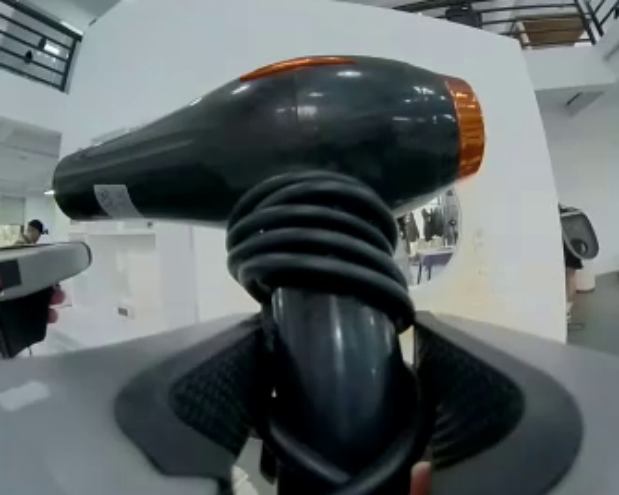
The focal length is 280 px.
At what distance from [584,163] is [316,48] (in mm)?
3997

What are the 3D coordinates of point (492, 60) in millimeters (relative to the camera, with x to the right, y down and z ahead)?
(864, -848, 932)

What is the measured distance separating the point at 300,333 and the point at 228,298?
1.621 metres

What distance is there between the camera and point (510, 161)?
965 mm

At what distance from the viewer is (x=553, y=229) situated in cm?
93.1

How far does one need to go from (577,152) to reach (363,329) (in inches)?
180.90

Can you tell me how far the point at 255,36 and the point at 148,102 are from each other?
101.4cm

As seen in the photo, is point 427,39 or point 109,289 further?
point 109,289

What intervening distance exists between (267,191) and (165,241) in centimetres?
159.1

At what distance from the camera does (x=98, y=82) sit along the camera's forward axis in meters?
2.128

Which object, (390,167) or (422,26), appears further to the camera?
(422,26)

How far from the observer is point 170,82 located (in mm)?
1720

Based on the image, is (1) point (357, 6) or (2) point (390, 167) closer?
(2) point (390, 167)

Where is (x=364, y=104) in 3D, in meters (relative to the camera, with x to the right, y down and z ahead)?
(0.020, -0.052, 0.091)

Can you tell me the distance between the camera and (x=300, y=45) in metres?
1.298

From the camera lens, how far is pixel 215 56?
5.094ft

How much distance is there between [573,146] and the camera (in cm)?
264.4

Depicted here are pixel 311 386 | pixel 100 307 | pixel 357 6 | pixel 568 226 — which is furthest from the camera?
pixel 568 226

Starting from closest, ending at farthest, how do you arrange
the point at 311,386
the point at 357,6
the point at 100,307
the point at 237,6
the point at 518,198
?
the point at 311,386
the point at 518,198
the point at 357,6
the point at 237,6
the point at 100,307

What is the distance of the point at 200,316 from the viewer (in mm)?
1721

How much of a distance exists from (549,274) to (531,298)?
0.428ft

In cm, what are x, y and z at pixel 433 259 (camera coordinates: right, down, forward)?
(52.8, 6.8, 114.3)

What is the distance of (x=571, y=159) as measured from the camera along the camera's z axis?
268.3 centimetres
